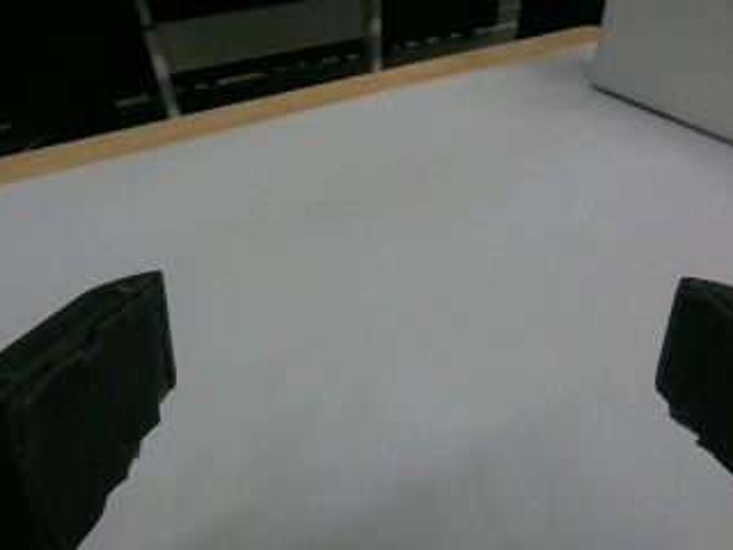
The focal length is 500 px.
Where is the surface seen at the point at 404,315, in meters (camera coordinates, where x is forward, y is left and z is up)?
(0.244, -0.018, -0.020)

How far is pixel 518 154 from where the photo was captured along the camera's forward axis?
0.362 meters

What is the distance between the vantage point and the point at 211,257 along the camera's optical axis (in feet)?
0.920

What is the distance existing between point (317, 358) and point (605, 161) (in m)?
0.259

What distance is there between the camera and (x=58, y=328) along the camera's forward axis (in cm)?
6.8

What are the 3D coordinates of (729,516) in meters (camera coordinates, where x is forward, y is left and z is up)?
(0.168, -0.125, -0.083)

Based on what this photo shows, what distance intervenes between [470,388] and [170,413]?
12.5 cm

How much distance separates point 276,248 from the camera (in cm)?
28.5

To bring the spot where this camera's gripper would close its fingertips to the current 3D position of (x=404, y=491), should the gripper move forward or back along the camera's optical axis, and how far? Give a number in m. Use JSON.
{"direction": "forward", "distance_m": 0.065}

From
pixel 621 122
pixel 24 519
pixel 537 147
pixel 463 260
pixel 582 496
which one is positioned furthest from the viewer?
pixel 621 122

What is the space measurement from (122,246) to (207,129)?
195mm

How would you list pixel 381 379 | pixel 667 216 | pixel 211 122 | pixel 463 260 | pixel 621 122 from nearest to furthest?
pixel 381 379
pixel 463 260
pixel 667 216
pixel 621 122
pixel 211 122

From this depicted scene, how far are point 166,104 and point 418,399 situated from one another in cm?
165.9

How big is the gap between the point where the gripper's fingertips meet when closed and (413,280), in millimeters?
150

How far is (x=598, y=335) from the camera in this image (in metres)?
0.231

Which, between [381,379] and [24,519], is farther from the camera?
[381,379]

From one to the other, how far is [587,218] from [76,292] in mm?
292

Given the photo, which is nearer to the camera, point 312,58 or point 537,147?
point 537,147

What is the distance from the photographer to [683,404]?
0.084 metres

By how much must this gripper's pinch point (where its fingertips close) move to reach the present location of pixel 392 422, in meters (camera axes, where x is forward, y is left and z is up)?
(0.085, 0.000, -0.051)

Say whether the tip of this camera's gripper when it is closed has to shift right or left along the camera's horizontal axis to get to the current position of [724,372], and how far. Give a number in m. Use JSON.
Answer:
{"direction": "right", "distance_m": 0.045}

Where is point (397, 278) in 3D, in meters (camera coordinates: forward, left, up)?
(0.264, -0.016, -0.002)

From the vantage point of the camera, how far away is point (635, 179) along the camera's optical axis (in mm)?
333

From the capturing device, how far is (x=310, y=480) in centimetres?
18.2

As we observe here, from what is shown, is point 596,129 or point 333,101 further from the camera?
point 333,101

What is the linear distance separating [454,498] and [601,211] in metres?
0.209

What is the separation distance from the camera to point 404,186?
1.093 feet
